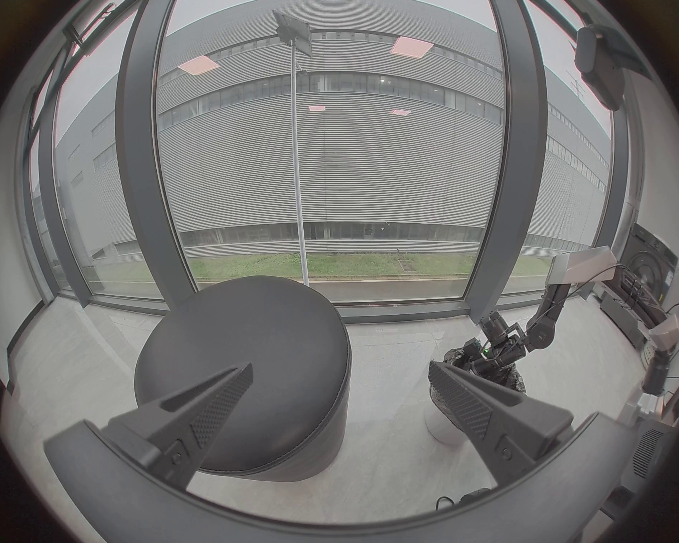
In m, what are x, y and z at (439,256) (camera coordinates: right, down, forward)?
(0.441, -0.067, 0.758)

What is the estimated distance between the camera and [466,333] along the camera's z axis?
2.402 ft

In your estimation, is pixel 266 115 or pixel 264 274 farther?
pixel 264 274

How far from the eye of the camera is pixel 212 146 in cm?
48.0

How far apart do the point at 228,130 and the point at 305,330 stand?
2.203ft

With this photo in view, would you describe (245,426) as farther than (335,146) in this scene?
No

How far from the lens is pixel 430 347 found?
68.9cm

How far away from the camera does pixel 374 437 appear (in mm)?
419

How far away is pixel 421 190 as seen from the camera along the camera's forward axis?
24.08 inches

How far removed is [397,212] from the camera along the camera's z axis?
0.654 meters

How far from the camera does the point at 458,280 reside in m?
0.825

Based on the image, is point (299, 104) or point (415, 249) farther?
point (415, 249)

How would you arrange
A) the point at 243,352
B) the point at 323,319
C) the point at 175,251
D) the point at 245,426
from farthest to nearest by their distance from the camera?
1. the point at 175,251
2. the point at 323,319
3. the point at 243,352
4. the point at 245,426

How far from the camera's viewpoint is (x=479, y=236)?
71.2 cm

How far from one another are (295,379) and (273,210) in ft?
1.932

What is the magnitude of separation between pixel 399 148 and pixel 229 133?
0.568 meters

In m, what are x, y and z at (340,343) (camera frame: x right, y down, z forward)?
(0.002, 0.086, 0.213)

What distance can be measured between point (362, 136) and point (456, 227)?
0.514 meters

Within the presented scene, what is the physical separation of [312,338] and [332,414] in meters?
0.088

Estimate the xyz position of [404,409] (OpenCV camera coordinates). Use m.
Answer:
(0.208, 0.438, 0.487)

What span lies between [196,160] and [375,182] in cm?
64.5

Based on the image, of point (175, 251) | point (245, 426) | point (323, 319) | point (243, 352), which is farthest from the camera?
point (175, 251)

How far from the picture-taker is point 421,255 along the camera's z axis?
75.1cm
